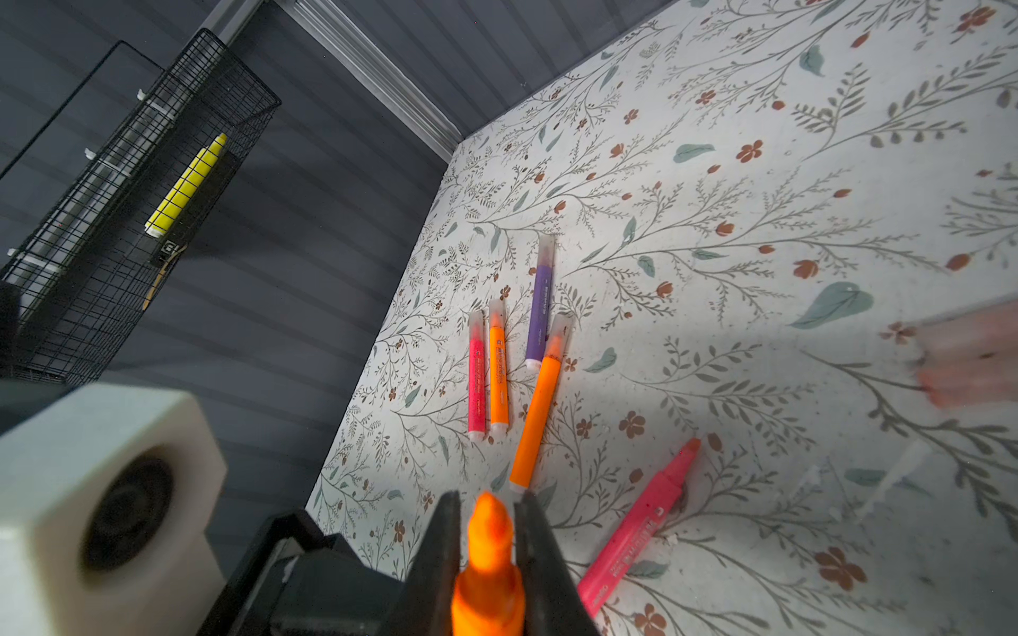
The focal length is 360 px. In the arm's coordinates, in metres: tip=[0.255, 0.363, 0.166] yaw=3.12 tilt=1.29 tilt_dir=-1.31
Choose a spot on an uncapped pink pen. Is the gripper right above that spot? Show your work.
Uncapped pink pen: pixel (642, 518)
Going straight down, the gripper lands at: (704, 576)
Gap right in the picture ≈ -0.020 m
Gap up in the picture ≈ 0.026 m
Picture right, in the arm's axes = (cos(yaw), sin(yaw)) = (cos(3.12), sin(3.12)) = (-1.000, 0.022)
Picture up, in the arm's axes = (-sin(yaw), cos(yaw)) = (-0.022, -1.000)
Move = gap right × picture right + gap up × picture up = -0.020 × (-1.000, 0.022) + 0.026 × (-0.022, -1.000) = (0.019, -0.026) m
Target = tip + move = (0.255, 0.363) + (0.019, -0.026) = (0.274, 0.337) m
Length of the move = √(0.019² + (-0.026)²) = 0.032 m
Lined up (within 0.02 m)? 0.032 ≥ 0.02, so no
